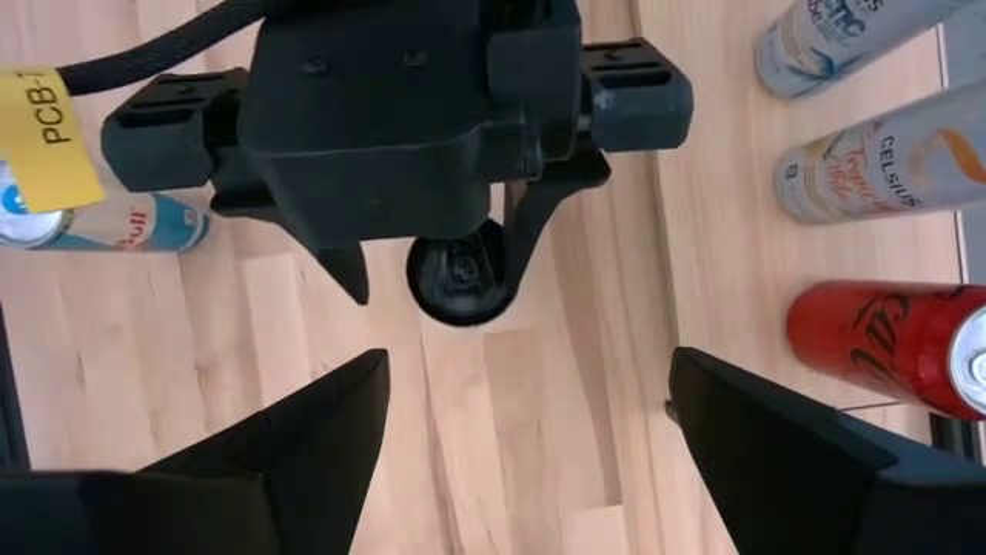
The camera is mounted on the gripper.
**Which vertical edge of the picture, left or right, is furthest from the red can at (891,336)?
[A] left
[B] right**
A

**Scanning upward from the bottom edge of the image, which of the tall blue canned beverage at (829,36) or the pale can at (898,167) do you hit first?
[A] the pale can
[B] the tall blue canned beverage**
A

